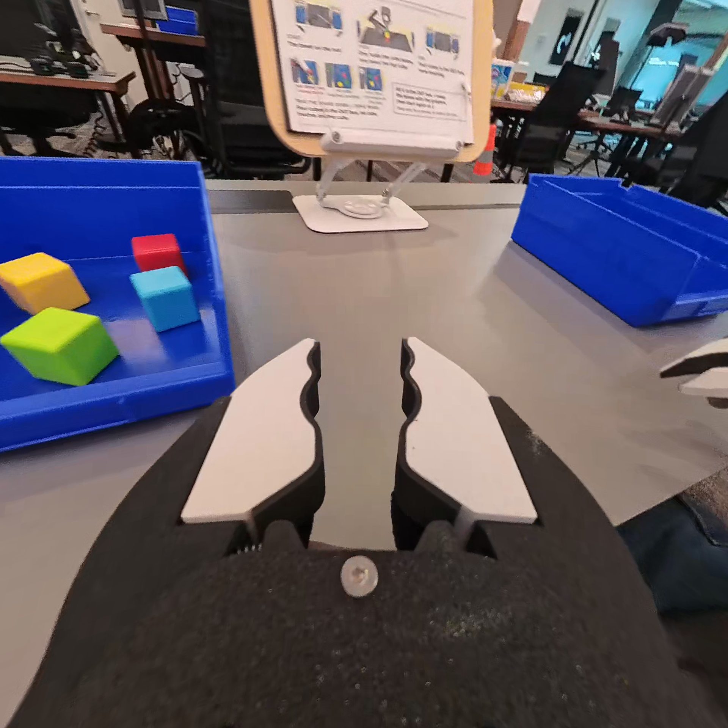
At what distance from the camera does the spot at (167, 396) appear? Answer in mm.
199 millimeters
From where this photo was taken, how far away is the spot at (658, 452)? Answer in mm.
260 millimeters
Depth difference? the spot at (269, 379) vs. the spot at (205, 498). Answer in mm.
35 millimeters
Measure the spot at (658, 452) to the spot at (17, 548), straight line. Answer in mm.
450 millimeters
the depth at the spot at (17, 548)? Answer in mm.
167 millimeters
